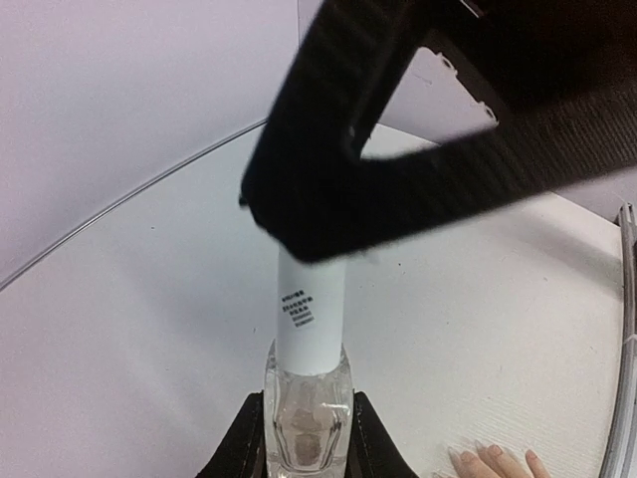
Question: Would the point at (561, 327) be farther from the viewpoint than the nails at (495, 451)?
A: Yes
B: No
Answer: A

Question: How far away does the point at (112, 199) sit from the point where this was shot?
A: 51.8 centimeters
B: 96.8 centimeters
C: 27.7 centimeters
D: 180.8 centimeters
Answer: A

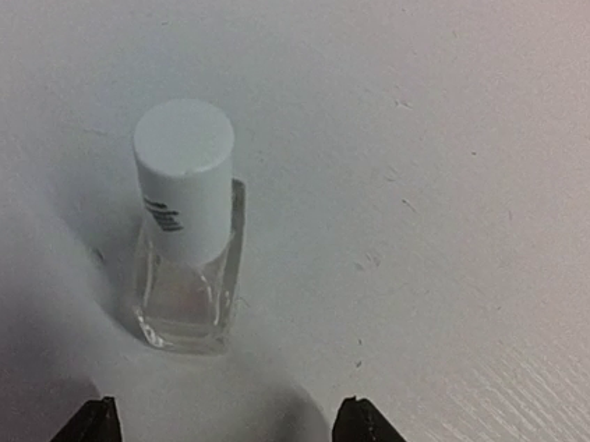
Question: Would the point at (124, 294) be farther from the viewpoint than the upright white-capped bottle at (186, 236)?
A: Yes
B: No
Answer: A

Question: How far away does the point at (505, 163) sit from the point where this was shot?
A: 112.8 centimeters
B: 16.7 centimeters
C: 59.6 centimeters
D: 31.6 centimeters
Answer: B

